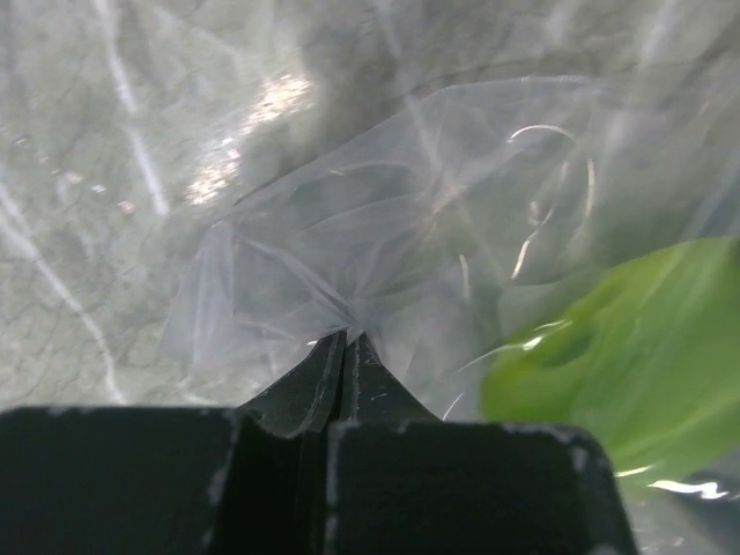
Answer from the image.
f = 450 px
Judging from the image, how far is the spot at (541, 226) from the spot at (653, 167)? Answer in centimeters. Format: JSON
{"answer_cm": 3.6}
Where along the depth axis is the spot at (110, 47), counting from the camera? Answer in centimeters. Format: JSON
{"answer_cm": 11.5}
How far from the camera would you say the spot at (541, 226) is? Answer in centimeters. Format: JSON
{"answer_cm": 13.9}
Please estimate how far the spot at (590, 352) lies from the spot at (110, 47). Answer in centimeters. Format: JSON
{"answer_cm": 16.8}
